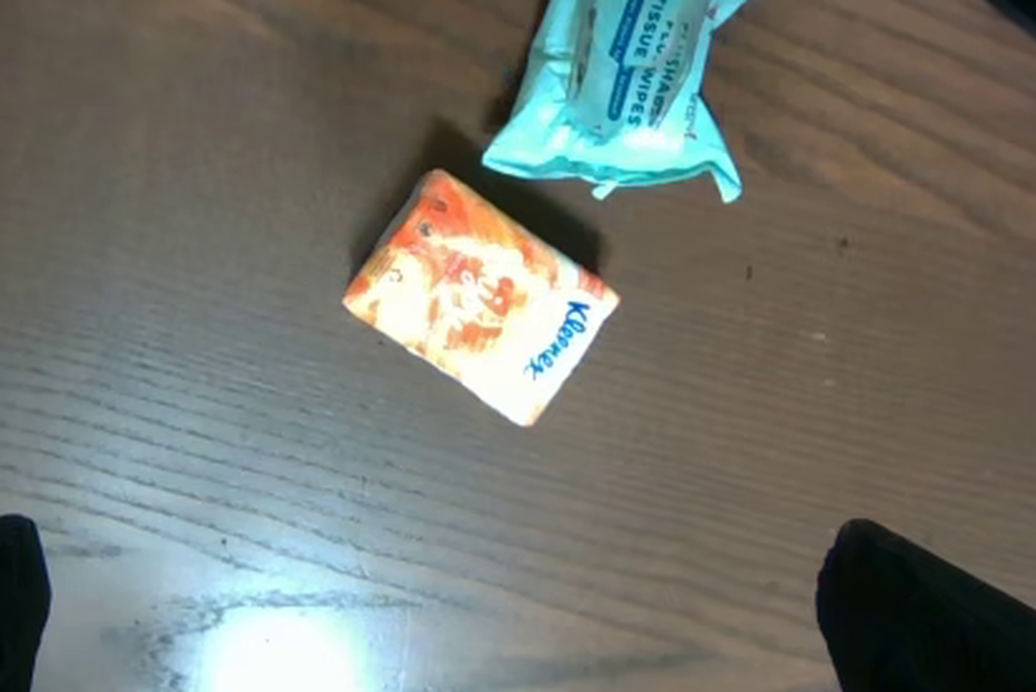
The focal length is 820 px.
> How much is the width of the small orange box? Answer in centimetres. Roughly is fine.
Looks like 5 cm.
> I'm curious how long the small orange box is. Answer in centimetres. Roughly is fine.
My estimate is 7 cm.
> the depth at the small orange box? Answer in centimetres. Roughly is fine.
It's roughly 26 cm from the lens.
